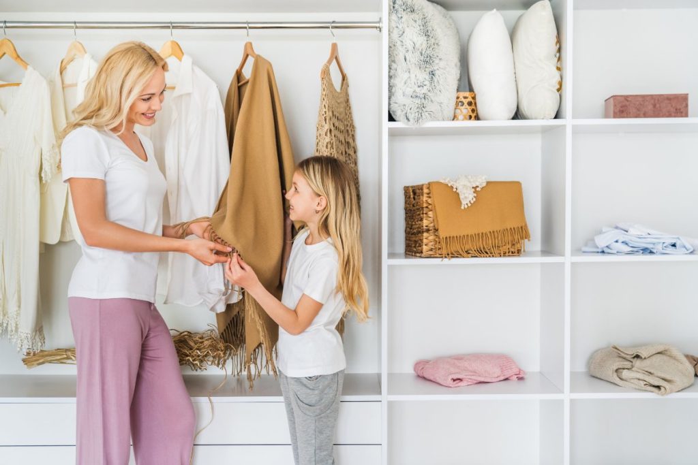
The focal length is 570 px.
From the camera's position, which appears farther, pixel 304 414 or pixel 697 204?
pixel 697 204

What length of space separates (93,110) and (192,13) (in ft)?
2.50

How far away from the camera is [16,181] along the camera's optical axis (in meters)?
1.93

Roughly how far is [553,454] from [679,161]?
118cm

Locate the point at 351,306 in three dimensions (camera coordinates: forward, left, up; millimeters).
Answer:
(1647, -7, -211)

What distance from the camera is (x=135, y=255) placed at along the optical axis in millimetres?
1579

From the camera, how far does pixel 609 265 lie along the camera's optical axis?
2180 mm

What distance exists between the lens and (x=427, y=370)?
2.05 meters

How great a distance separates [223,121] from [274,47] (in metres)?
0.38

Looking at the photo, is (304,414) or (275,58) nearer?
(304,414)

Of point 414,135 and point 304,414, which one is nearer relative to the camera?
point 304,414

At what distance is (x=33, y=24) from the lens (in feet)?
6.22

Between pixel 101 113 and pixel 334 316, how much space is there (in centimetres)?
85

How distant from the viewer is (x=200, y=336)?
6.62 ft

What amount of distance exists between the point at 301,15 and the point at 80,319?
1322 millimetres

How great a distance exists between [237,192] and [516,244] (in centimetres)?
94

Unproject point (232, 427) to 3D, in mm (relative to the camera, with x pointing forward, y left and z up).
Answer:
(1854, 378, -632)

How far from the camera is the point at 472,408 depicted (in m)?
2.21

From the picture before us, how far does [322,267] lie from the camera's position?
159cm

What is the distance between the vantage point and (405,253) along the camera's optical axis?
6.88ft

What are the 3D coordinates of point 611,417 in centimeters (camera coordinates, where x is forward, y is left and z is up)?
(220, -100, -71)
